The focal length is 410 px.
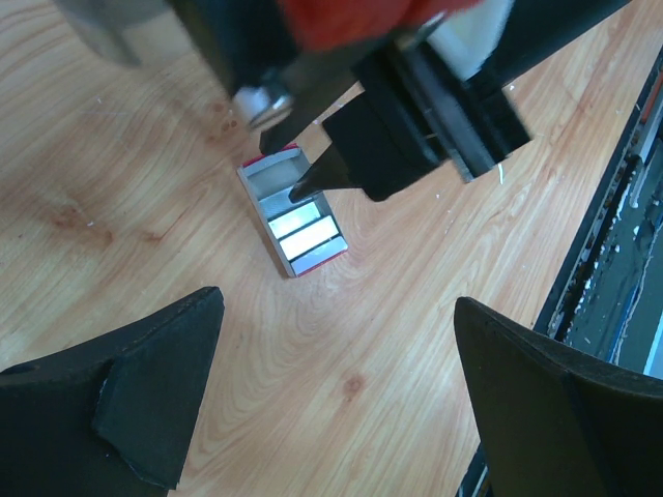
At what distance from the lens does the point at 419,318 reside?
273mm

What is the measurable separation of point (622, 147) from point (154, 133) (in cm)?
44.9

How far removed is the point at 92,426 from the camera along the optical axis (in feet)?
0.242

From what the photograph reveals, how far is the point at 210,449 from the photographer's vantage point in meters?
0.203

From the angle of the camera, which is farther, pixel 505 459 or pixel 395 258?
pixel 395 258

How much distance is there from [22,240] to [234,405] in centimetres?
12.4

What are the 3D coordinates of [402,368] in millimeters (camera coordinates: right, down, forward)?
(42, 75, 263)

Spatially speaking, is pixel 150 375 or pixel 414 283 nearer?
pixel 150 375

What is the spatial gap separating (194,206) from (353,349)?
124mm

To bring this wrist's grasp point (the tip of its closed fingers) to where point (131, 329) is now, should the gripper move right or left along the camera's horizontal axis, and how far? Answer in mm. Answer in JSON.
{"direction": "left", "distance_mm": 51}

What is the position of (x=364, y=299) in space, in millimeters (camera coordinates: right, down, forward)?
(16, 30, 253)

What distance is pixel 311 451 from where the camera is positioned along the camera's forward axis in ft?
0.750

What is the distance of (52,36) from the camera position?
184mm

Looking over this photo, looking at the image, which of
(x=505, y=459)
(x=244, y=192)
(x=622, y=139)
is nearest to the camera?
(x=505, y=459)

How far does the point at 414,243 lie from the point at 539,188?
5.82 inches

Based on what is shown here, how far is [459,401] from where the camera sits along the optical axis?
0.284 meters

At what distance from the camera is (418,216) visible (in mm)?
279

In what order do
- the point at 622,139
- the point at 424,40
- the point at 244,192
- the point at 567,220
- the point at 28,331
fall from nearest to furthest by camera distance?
the point at 424,40 → the point at 28,331 → the point at 244,192 → the point at 567,220 → the point at 622,139

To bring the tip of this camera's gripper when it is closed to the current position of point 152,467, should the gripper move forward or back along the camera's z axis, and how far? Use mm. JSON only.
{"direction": "back", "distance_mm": 52}

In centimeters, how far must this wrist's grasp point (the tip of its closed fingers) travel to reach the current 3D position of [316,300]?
9.0

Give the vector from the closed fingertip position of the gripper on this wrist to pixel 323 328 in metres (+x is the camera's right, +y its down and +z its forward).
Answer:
(-0.007, 0.026, 0.089)

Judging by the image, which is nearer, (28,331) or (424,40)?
(424,40)

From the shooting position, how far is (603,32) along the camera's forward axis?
0.418 m

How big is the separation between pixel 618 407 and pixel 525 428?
1.34 inches

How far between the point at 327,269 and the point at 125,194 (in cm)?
11.5

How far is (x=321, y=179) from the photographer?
159 millimetres

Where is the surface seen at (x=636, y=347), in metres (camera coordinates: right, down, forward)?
(0.293, 0.093, 0.392)
